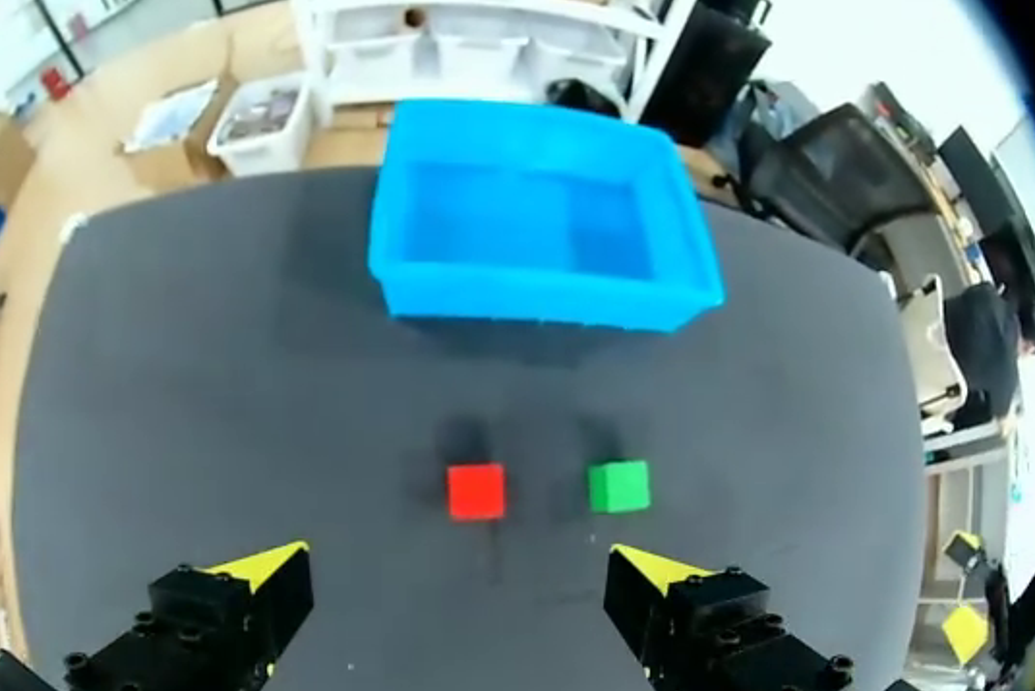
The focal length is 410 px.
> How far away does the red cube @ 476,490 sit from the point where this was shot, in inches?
9.1 in
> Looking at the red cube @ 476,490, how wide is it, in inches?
1.3 in
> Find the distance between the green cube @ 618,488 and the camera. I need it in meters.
0.236 m
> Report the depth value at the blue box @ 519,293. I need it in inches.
9.6 in
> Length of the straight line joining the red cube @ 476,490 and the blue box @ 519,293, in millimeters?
121 mm
